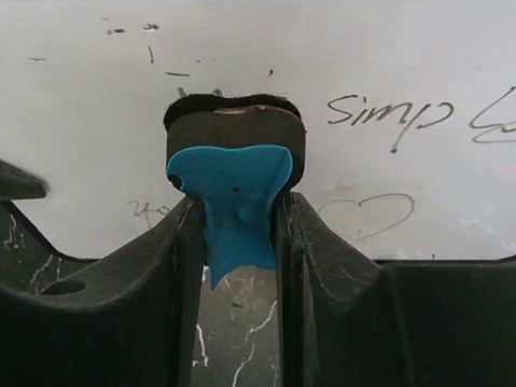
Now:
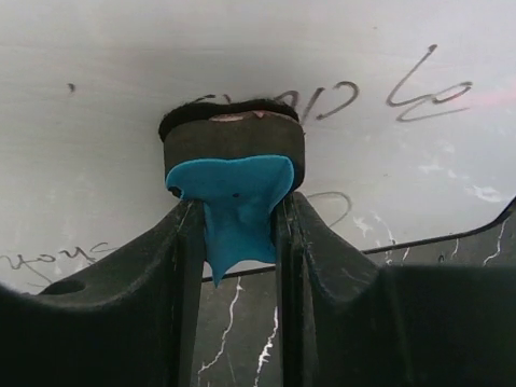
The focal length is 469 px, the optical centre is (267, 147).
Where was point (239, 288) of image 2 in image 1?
hidden
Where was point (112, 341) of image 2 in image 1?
on the gripper
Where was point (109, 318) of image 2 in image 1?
on the gripper
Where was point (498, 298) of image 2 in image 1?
on the gripper
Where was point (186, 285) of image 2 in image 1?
on the gripper
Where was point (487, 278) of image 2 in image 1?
on the gripper
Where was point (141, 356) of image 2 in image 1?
on the gripper
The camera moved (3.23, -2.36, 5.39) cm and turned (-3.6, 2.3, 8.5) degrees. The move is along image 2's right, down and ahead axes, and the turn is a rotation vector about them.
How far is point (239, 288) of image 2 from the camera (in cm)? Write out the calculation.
In image 1: hidden, so can't triangulate
Depth: about 27.7 cm
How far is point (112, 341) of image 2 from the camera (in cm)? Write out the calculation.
In image 1: it moves with the camera, so can't triangulate
Depth: about 5.1 cm
